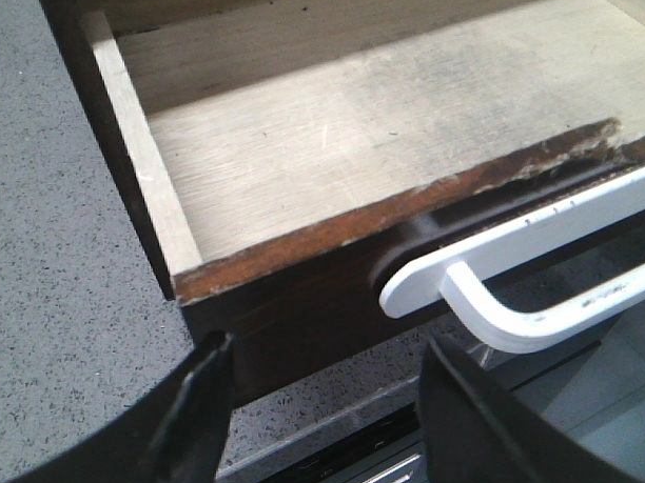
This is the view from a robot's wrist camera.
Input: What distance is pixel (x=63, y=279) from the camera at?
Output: 34.9 centimetres
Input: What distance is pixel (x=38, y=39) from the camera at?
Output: 52.9 centimetres
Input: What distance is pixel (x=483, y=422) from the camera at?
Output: 8.0 centimetres
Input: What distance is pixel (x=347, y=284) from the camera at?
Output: 14.6 centimetres
